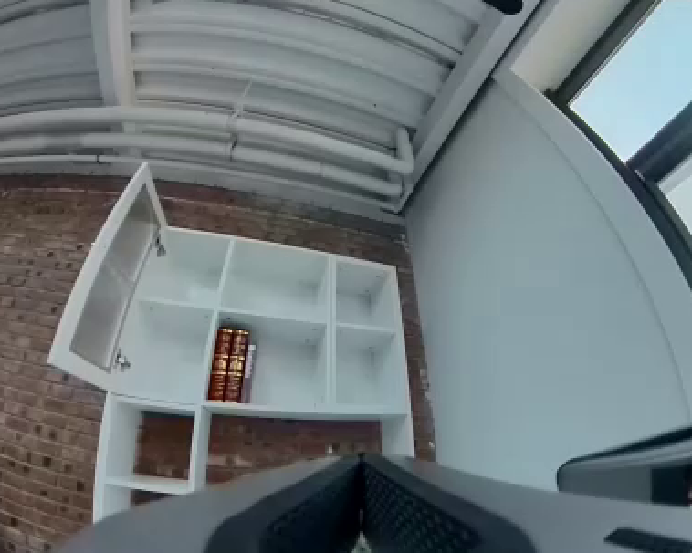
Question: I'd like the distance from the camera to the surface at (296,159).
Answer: About 4.9 feet.

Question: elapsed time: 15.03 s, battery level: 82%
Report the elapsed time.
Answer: The elapsed time is 15.03 s.

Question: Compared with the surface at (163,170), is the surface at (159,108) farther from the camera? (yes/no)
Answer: No.

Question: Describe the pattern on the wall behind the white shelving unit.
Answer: Reddish-brown brickwork

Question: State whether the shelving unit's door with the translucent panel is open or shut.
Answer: Open

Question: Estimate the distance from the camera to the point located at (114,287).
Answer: About 2.2 feet.

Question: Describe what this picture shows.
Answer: A white shelving unit with a few red and gold book-like items stands against a brick wall, beneath a white ribbed ceiling with pipes and beside a plain wall and a window, with part of a gripper in the foreground.

